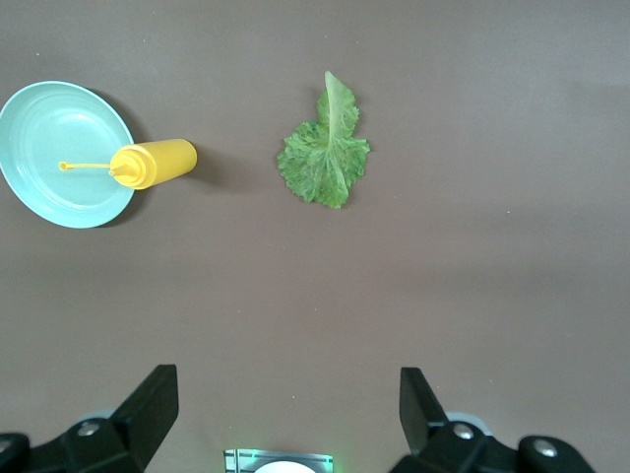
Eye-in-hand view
Pixel (507,49) has a depth from the camera of 48 cm.
Pixel (457,235) has a depth from the camera of 55 cm.
Pixel (596,304) has a depth from the camera of 57 cm.
Pixel (227,421) has a depth from the camera of 67 cm.
Pixel (464,338) has a depth from the camera of 60 cm.
Pixel (516,131) has a depth from the camera of 51 cm.
Relative to the camera, pixel (581,191) sits at a depth of 52 cm.
The segment joining pixel (516,131) and pixel (581,191) has a length of 13 cm.
